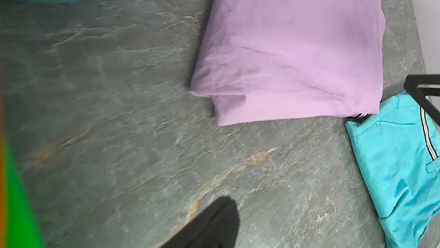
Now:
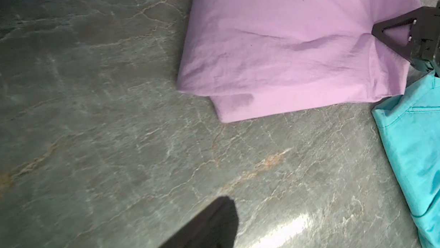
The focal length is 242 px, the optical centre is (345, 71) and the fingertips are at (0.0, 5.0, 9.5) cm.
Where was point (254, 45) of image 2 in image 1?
[249, 58]
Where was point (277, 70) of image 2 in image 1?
[266, 79]
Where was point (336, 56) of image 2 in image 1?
[314, 74]
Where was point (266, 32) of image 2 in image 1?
[259, 48]
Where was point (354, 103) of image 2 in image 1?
[330, 116]
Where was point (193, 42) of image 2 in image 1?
[203, 54]
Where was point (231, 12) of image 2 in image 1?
[232, 31]
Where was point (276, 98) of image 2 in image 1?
[263, 102]
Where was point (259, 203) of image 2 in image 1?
[247, 192]
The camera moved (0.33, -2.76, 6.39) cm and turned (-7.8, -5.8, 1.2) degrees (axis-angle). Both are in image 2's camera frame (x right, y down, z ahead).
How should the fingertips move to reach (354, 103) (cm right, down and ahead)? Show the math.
In image 1: (330, 116)
Lens distortion: small, but non-square pixels can throw off triangulation
Estimated depth ≈ 32.9 cm
Right of the camera ≈ 1.2 cm
Down from the camera ≈ 4.1 cm
Offset = (right, down, depth) - fingertips = (1.2, 4.1, 32.9) - (0.0, 5.0, 9.5) = (1.2, -0.9, 23.4) cm
Between the fingers? no
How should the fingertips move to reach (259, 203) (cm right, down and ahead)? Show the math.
In image 1: (247, 192)
Lens distortion: small
Without the rotation = (247, 192) rotated by (7.8, 5.8, -1.2) degrees = (281, 152)
Parallax in y = 152 - 203 = -51 px
Pixels from centre = 152 - 71 = 81 px
Depth = (focal length · move down - pixels from centre · move ahead) / parallax = (242 · (-2.76) - 81 · 6.39) / (-51) = (-667.92 - 517.59) / (-51) = -1185.51 / (-51) = 23.2 cm
Right of the camera ≈ -8.3 cm
Down from the camera ≈ 11.8 cm
Offset = (right, down, depth) - fingertips = (-8.3, 11.8, 23.2) - (0.0, 5.0, 9.5) = (-8.3, 6.8, 13.7) cm
Between the fingers? no
